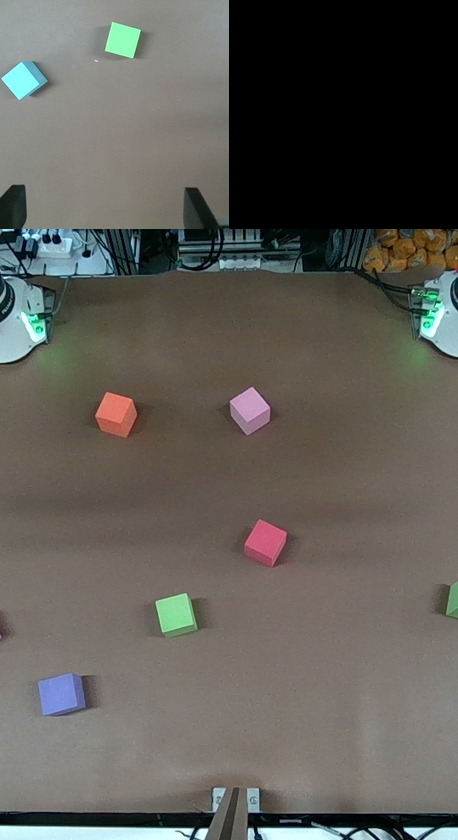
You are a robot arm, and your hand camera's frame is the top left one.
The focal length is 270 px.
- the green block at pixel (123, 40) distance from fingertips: 429 mm
